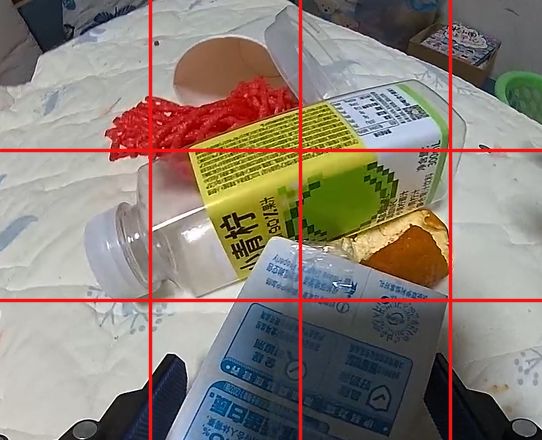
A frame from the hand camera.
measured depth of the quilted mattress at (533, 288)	141 mm.
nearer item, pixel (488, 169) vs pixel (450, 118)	Pixel (450, 118).
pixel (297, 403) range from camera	85 mm.
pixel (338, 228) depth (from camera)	144 mm.
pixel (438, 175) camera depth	140 mm.
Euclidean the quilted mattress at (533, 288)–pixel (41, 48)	1579 mm.
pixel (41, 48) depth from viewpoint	1063 mm.
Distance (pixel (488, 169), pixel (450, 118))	93 mm.
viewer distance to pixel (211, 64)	192 mm.
